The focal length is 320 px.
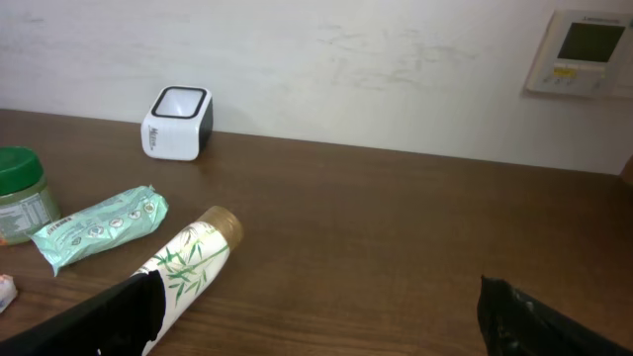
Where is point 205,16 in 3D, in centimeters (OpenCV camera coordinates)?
(-18.6, -27.5, 54.6)

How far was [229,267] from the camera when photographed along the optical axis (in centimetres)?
32.8

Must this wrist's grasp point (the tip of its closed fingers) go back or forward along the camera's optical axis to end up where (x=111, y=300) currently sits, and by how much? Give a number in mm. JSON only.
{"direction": "back", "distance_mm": 19}

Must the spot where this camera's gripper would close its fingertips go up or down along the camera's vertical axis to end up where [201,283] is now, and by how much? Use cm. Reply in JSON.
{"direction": "down", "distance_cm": 6.1}

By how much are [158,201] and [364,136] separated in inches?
15.77

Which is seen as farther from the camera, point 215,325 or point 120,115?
point 120,115

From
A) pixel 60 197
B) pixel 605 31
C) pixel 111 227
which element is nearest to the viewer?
pixel 111 227

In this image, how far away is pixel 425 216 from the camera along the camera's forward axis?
44.4cm

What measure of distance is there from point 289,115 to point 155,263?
41.3cm

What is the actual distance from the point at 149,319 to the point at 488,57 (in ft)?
2.042

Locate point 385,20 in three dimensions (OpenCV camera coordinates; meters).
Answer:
(0.119, -0.260, 0.530)

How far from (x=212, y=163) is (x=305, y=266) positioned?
267mm

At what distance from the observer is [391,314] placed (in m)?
0.295

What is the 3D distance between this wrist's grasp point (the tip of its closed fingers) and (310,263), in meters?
0.256

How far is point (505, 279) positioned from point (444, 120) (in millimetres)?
338

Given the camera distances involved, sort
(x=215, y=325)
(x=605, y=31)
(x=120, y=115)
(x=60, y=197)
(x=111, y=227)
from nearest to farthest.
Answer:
(x=215, y=325) → (x=111, y=227) → (x=60, y=197) → (x=605, y=31) → (x=120, y=115)

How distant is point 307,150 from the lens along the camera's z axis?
59.5cm

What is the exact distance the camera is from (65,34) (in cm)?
57.4

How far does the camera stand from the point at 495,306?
0.086m

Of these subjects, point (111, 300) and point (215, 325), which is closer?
point (111, 300)

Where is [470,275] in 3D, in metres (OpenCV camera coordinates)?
(0.172, 0.108, 0.350)

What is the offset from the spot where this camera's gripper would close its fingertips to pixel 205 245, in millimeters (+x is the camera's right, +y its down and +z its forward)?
(-99, 28, 198)

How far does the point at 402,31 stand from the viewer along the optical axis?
1.759 ft

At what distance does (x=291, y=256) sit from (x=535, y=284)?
26.9 centimetres

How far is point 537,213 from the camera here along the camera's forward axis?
1.581 feet

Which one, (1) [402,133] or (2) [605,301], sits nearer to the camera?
(2) [605,301]

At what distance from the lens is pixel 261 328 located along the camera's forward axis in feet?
0.891
